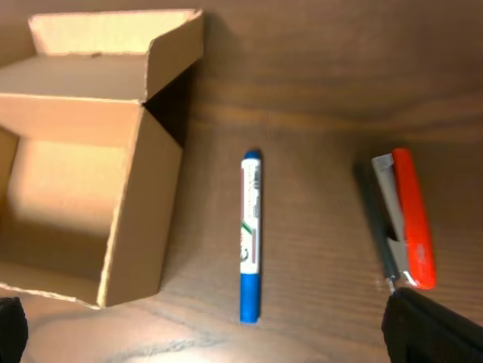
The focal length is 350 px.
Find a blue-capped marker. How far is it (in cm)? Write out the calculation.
Location: (251, 226)
Opposite edges: (249, 322), (251, 151)
Apparent span = √((251 − 249)² + (322 − 151)²) = 171 px
True span ≈ 13.7 cm
Distance from the camera = focal length × true span ÷ apparent span = 350 × 13.7 ÷ 171 = 28.0 cm
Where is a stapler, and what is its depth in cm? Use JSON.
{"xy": [399, 237], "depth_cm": 25.3}
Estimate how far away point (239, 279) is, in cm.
29.3
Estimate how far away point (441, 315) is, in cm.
7.5
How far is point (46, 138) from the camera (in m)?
0.359
